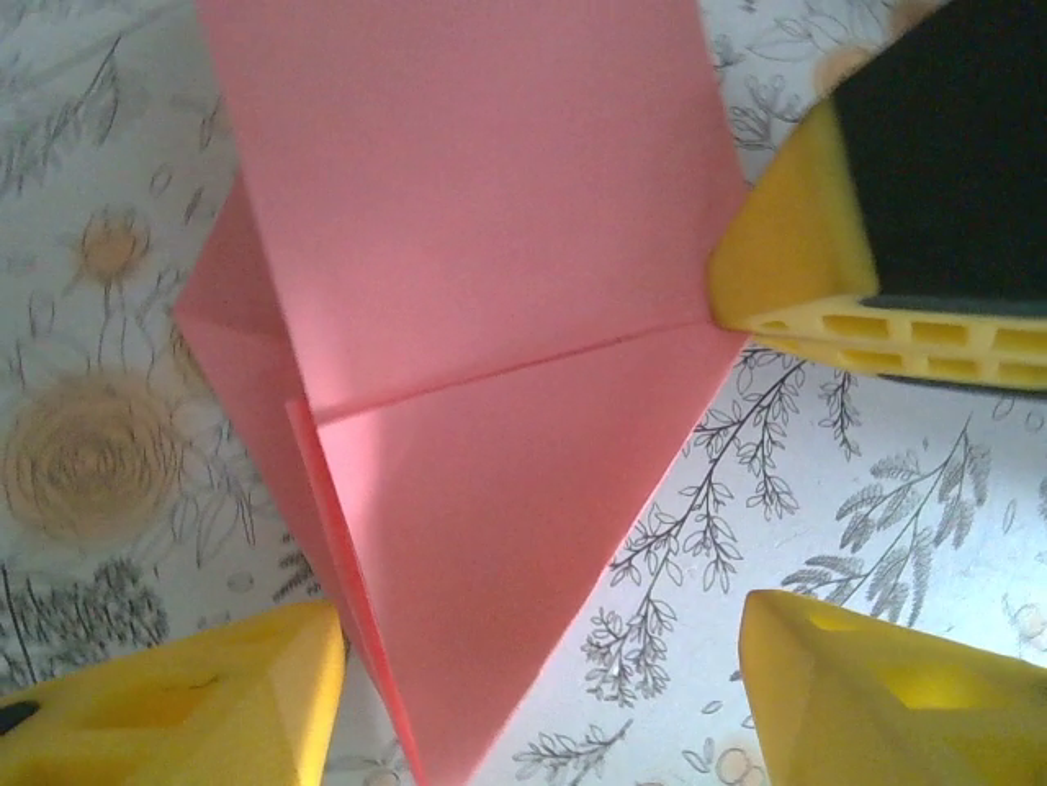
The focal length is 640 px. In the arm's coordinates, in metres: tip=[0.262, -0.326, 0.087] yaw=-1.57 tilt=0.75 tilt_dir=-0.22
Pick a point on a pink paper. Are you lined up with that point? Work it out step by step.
Pink paper: at (496, 187)
Going straight down, the gripper lands at: (507, 613)
Gap right in the picture ≈ -0.006 m
Gap up in the picture ≈ 0.078 m
Picture right, in the arm's axes = (cos(yaw), sin(yaw)) = (cos(-1.57), sin(-1.57)) = (0.001, -1.000)
Picture up, in the arm's axes = (-sin(yaw), cos(yaw)) = (1.000, 0.001)
Move = gap right × picture right + gap up × picture up = -0.006 × (0.001, -1.000) + 0.078 × (1.000, 0.001) = (0.078, 0.006) m
Goal = tip + move = (0.262, -0.326) + (0.078, 0.006) = (0.340, -0.320) m
Distance to move = √(0.078² + 0.006²) = 0.078 m
Lined up (within 0.02 m)? 0.078 ≥ 0.02, so no
